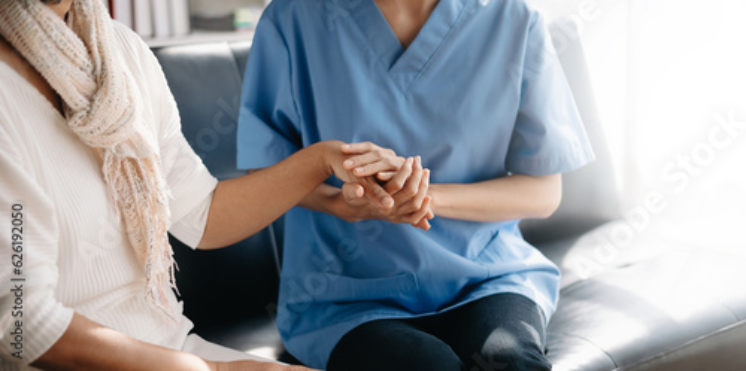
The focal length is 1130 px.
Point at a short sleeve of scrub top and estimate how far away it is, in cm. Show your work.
Position in the image: (545, 113)
Opposite edges: (536, 14), (549, 173)
Span in the image = sqrt((549 - 536)^2 + (173 - 14)^2) = 160 px
Real span: about 23.6 cm
Depth = focal length * real span / span in the image = 1130 * 23.6 / 160 = 166.7 cm
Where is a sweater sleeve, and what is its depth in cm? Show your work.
Position in the image: (173, 146)
Opposite edges: (129, 30), (200, 239)
Span in the image = sqrt((200 - 129)^2 + (239 - 30)^2) = 221 px
Real span: about 29.5 cm
Depth = focal length * real span / span in the image = 1130 * 29.5 / 221 = 150.8 cm
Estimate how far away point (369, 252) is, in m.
1.638
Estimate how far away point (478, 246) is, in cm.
167.5
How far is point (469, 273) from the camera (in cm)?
163.0
